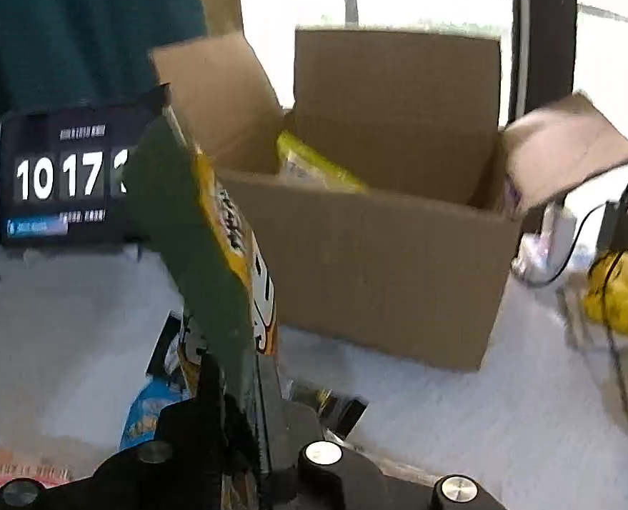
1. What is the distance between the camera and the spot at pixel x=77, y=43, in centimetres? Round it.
That's 44 centimetres.
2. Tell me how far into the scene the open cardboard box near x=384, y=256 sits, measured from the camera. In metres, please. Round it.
0.32 metres or so.
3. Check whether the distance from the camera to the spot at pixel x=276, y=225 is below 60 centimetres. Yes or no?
Yes.
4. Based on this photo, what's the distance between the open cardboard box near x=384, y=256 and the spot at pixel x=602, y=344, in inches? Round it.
About 9 inches apart.
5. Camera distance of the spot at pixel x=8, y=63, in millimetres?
I'd estimate 462 millimetres.
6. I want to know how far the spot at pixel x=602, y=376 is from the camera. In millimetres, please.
About 322 millimetres.
